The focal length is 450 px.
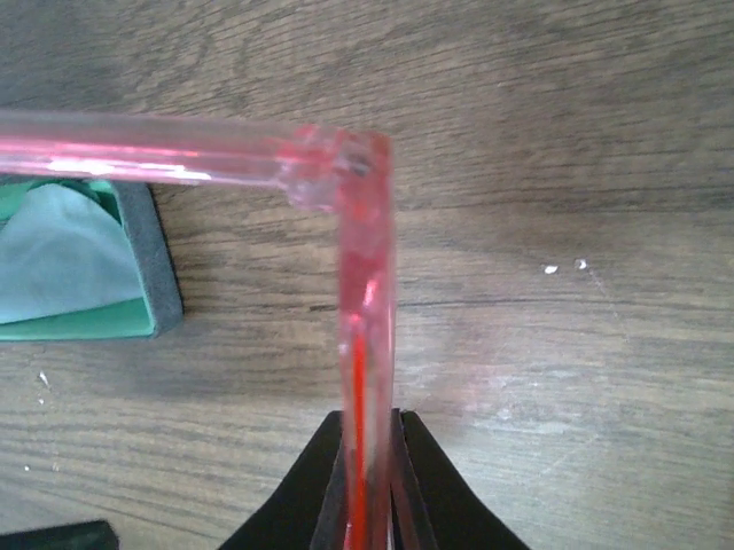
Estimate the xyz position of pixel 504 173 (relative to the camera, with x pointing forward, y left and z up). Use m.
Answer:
(0.125, -0.039, 0.028)

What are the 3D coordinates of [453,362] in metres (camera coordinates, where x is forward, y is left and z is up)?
(0.147, -0.029, -0.029)

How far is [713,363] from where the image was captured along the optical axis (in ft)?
0.382

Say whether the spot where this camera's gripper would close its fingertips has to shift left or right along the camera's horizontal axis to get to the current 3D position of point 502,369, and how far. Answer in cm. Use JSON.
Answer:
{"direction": "right", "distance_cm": 4.2}

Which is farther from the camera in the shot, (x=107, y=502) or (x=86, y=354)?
(x=107, y=502)

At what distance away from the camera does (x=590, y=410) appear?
133 mm

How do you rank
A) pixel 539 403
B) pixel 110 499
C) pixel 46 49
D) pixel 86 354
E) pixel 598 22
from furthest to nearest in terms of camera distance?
pixel 110 499 > pixel 86 354 > pixel 46 49 > pixel 539 403 > pixel 598 22

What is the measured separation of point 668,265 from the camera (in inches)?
4.52

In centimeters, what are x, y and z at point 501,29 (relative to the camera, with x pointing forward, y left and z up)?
(11.6, -3.6, 6.4)

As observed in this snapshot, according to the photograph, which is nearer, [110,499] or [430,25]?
[430,25]

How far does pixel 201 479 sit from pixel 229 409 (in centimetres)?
5.1

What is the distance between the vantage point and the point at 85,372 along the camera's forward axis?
0.764 ft

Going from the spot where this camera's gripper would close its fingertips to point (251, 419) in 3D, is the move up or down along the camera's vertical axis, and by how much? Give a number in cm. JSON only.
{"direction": "down", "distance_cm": 2.8}

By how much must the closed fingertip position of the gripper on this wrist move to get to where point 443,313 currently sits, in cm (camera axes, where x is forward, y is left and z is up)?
(4.8, -2.4, 2.2)

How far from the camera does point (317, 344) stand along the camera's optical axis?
0.167 meters

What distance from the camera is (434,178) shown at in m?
0.133

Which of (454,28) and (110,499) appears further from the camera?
(110,499)

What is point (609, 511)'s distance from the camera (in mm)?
139

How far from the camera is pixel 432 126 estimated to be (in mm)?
129

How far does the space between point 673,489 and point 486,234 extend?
93mm

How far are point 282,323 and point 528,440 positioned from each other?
0.095 meters

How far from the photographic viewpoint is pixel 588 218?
119mm

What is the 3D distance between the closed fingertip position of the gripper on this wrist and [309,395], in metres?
0.084

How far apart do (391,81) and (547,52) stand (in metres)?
0.042

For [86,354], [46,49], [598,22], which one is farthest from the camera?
[86,354]

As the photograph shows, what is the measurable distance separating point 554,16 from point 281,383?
0.497ft
